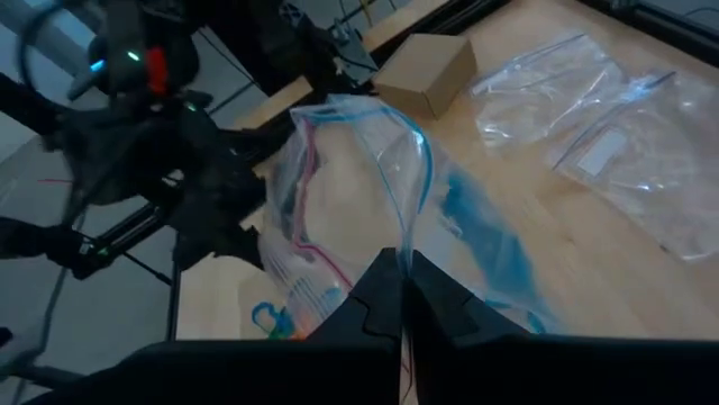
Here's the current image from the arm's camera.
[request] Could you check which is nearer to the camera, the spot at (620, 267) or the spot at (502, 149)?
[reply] The spot at (620, 267)
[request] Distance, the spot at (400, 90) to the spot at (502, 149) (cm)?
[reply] Approximately 16.1 centimeters
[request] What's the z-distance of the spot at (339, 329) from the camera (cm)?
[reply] Approximately 6.1 centimeters
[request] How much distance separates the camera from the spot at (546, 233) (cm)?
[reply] Approximately 34.9 centimeters
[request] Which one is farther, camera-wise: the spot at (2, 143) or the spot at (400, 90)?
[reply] The spot at (2, 143)
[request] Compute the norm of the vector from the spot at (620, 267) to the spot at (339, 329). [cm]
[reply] Approximately 33.0 centimeters
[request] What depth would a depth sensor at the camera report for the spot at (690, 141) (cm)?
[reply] Approximately 32.8 centimeters
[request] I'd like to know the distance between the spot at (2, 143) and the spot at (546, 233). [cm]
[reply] Approximately 540.4 centimeters
